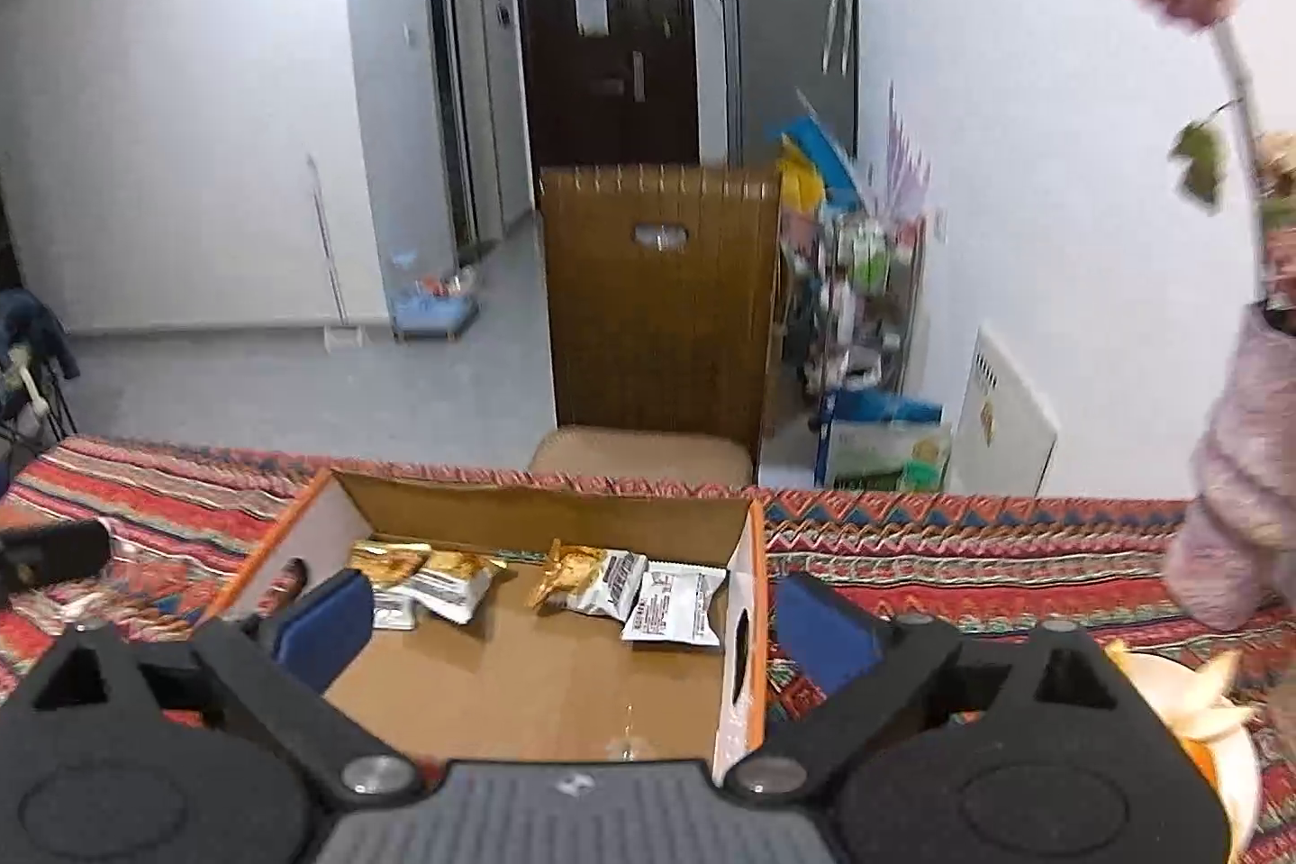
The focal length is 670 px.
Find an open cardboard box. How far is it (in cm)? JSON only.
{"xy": [527, 681], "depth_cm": 40.2}
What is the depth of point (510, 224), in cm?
433.4
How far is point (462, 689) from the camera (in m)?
0.40
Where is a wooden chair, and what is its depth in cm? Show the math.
Location: (657, 303)
Edge pixels: (549, 320), (769, 329)
Size in the image = sqrt((769 - 549)^2 + (329 - 320)^2) = 220 px
Actual size ≈ 36.8 cm
Distance from the camera = focal length * actual size / size in the image = 670 * 36.8 / 220 = 112.1 cm
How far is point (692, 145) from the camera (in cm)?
425.5
